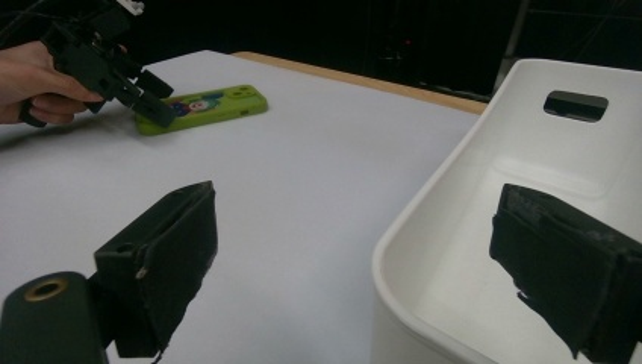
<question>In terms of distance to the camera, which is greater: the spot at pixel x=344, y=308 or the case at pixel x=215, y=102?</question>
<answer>case at pixel x=215, y=102</answer>
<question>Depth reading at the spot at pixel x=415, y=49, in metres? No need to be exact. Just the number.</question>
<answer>1.92</answer>
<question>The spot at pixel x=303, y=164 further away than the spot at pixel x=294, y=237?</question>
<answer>yes</answer>
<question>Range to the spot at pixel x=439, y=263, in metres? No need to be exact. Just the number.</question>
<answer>0.21</answer>
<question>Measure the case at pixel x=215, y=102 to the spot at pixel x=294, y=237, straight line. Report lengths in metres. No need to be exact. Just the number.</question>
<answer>0.25</answer>
